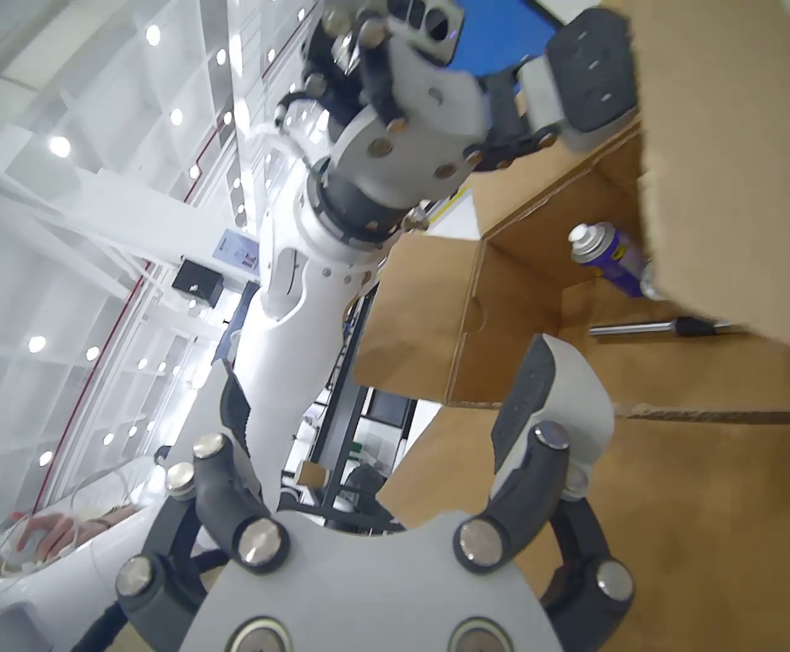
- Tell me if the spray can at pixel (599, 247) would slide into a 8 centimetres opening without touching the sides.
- Yep.
